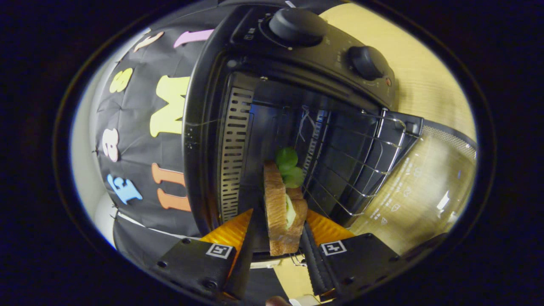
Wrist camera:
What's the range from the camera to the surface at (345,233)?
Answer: approximately 7.4 centimeters
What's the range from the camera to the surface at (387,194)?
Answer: approximately 11.4 centimeters
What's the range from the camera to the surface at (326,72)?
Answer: approximately 7.8 centimeters
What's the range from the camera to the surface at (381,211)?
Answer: approximately 11.5 centimeters
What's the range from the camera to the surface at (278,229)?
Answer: approximately 9.7 centimeters
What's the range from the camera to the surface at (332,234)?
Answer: approximately 7.7 centimeters
